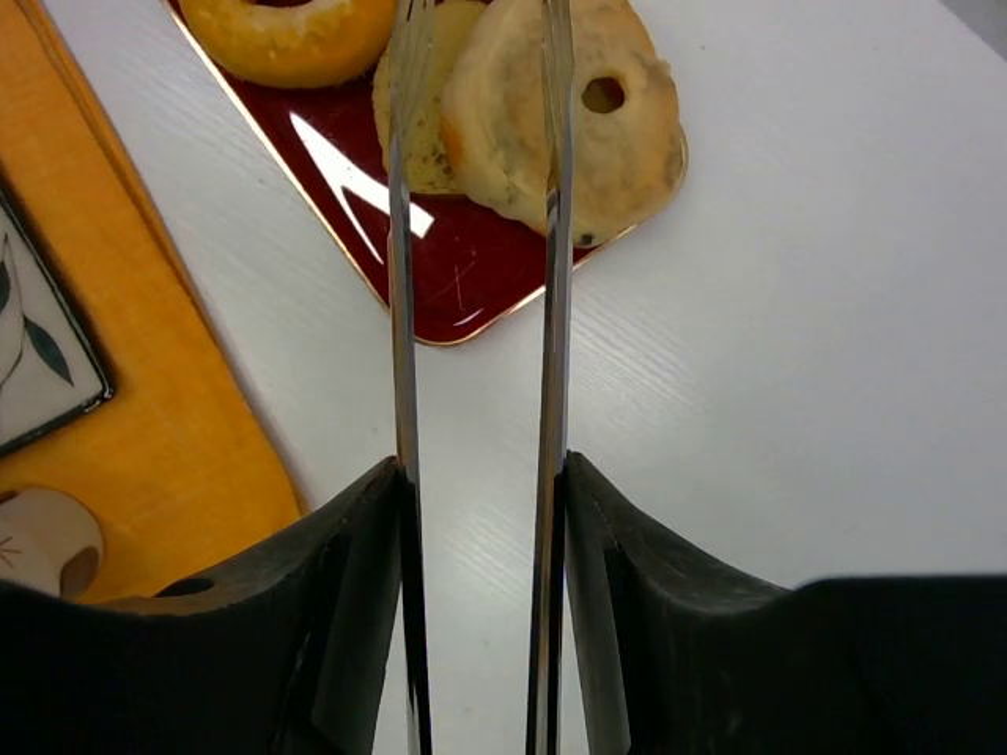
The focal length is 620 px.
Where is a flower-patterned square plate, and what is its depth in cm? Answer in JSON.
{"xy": [54, 378], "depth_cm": 30.8}
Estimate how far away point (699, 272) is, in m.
0.325
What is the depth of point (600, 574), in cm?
7.6
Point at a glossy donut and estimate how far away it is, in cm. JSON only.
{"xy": [320, 43], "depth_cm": 26.8}
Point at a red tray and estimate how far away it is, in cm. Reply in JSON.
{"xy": [477, 260], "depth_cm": 31.1}
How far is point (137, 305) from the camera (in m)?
0.310
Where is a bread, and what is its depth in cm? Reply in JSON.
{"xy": [428, 172], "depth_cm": 28.9}
